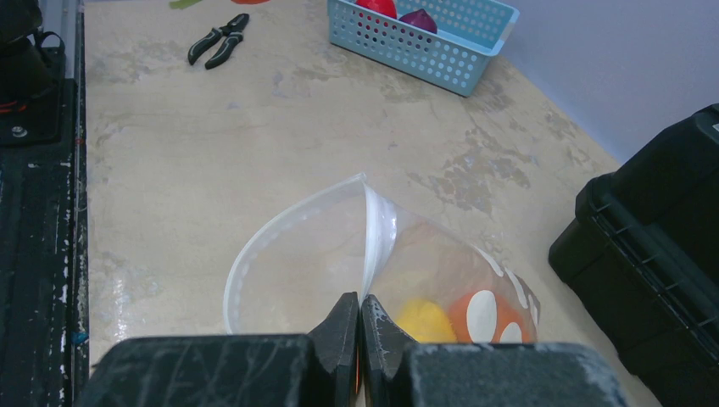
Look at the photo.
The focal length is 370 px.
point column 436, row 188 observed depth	18.8 in
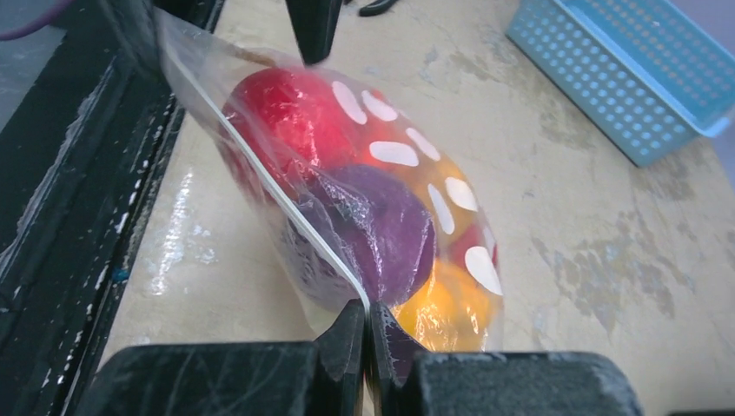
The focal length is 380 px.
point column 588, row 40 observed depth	17.9 in
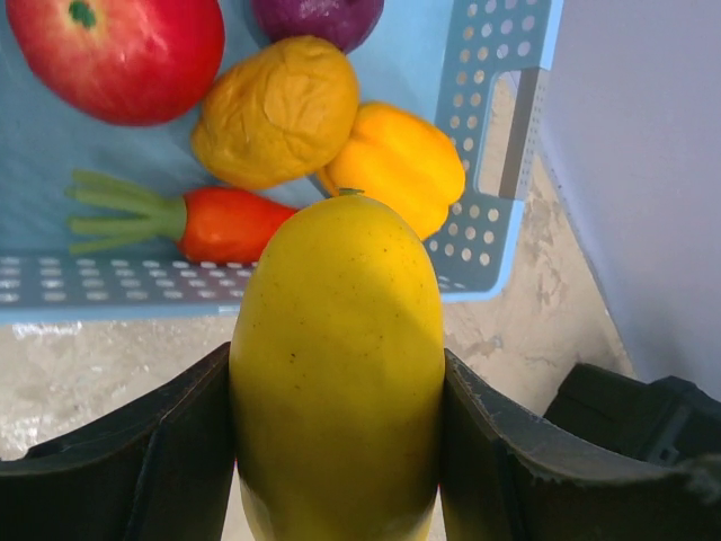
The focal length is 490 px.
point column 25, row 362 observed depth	9.8 in
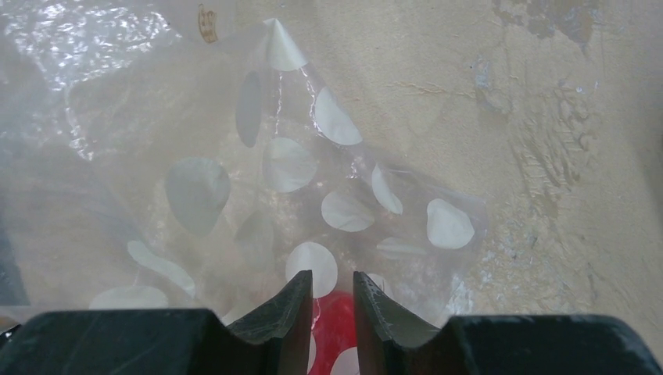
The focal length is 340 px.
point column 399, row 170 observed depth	9.4 in
